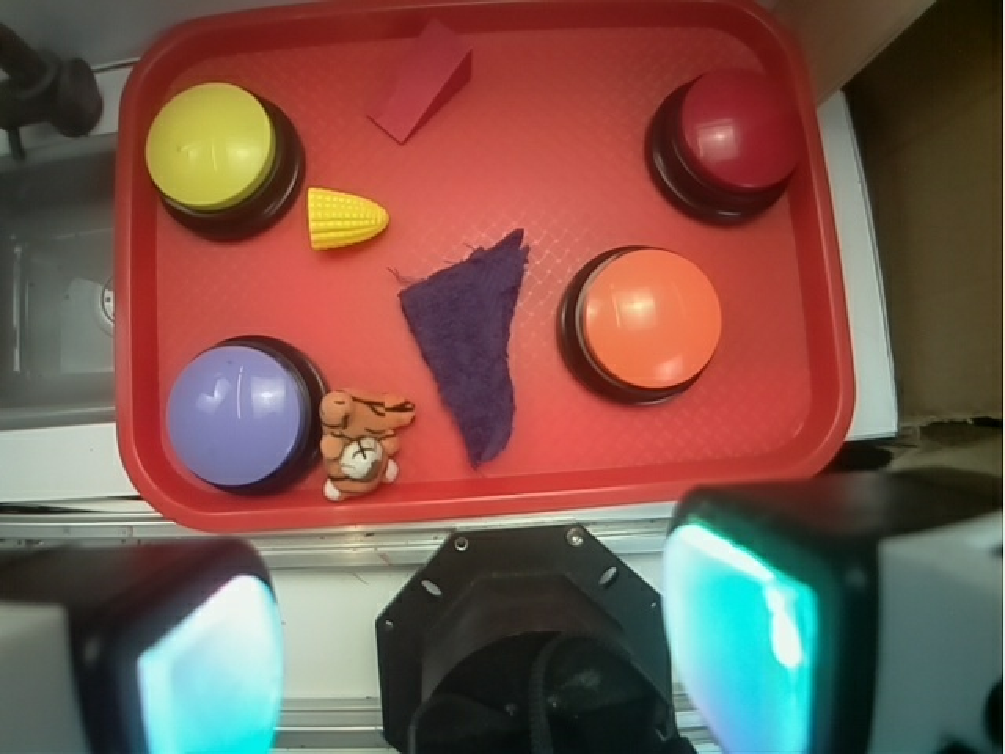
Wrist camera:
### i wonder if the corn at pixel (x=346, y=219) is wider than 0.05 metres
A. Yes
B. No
B. No

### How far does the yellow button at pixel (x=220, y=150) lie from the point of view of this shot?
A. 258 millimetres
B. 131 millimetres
A. 258 millimetres

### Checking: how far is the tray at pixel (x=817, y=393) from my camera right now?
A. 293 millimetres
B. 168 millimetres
A. 293 millimetres

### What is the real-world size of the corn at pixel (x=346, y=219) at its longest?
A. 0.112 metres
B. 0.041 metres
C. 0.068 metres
B. 0.041 metres

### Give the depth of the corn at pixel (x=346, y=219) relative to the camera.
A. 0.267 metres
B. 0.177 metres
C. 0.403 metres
A. 0.267 metres

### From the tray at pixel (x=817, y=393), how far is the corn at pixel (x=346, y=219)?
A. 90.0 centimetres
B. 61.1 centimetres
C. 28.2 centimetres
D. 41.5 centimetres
C. 28.2 centimetres

